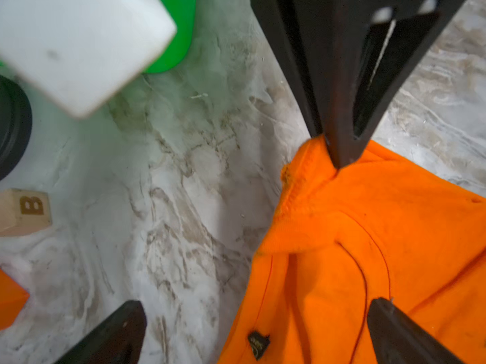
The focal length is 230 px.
(1) Is the orange t-shirt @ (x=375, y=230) on the left or right of the gripper as seen in the photo? Tell me briefly.
Solution: right
(2) Estimate how far from the lens the orange t-shirt is. Tell me briefly.
Solution: That's 6.5 inches.
